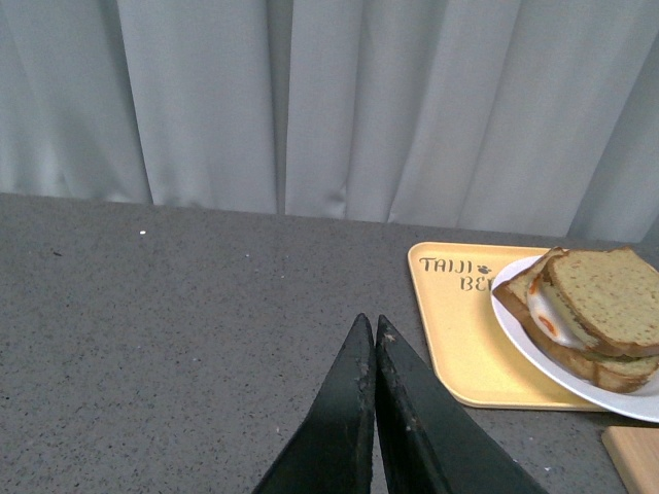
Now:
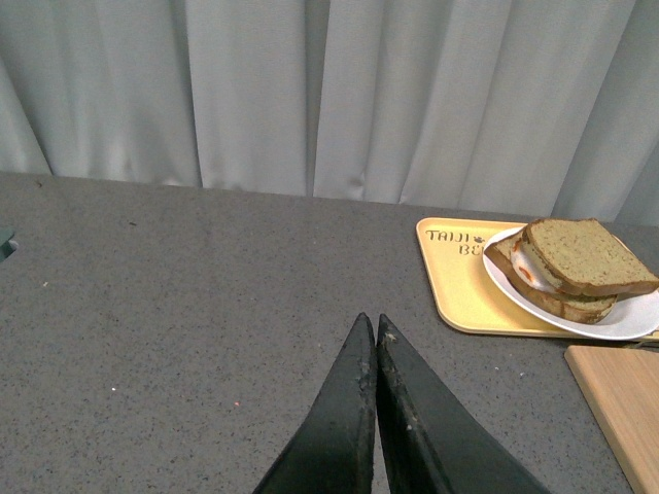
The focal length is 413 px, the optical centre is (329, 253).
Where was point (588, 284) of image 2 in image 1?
[633, 344]
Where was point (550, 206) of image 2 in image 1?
[566, 225]
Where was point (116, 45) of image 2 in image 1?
[26, 29]
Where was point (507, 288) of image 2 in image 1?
[523, 344]
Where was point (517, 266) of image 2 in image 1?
[536, 314]
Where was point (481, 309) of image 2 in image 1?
[490, 370]
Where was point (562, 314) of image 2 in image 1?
[596, 379]
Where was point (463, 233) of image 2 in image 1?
[465, 261]
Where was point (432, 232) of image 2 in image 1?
[428, 260]
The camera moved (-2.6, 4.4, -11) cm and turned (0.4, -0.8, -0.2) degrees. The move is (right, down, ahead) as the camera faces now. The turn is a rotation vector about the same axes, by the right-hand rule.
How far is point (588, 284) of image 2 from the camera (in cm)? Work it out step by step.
Same point in image 1: (633, 344)
Lens distortion: small
Without the rotation = (633, 344) rotated by (-0.4, 0.8, 0.2) degrees = (642, 349)
Disparity in y = 349 - 284 = 65 px
Pixels from centre = 349 - 253 = 96 px
Depth = (focal length * move down - pixels from centre * move ahead) / disparity = (413 * 4.4 - 96 * (-11)) / 65 = (1817.2 - (-1056)) / 65 = 2873.2 / 65 = 44.2 cm
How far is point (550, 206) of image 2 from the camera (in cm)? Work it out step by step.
Same point in image 1: (566, 225)
Lens distortion: small
Without the rotation = (566, 225) rotated by (-0.4, 0.8, 0.2) degrees = (574, 229)
Disparity in x = 574 - 550 = 24 px
Pixels from centre = 574 - 329 = 245 px
Depth = (focal length * move right - pixels from centre * move ahead) / disparity = (413 * (-2.6) - 245 * (-11)) / 24 = (-1073.8 - (-2695)) / 24 = 1621.2 / 24 = 67.5 cm
